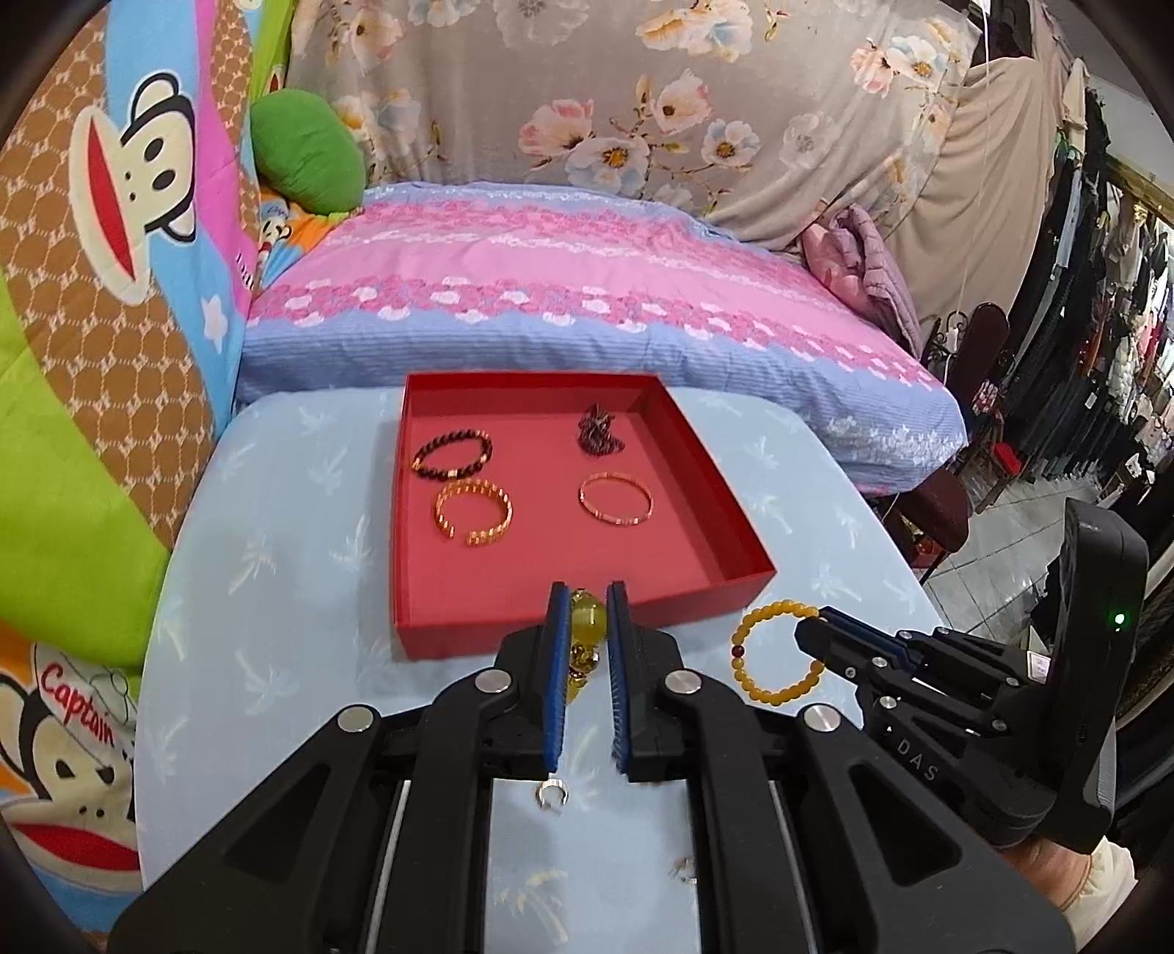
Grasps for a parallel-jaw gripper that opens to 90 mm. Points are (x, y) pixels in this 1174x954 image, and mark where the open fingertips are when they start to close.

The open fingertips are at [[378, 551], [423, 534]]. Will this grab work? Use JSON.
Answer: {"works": true}

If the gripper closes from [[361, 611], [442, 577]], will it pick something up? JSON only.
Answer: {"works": true}

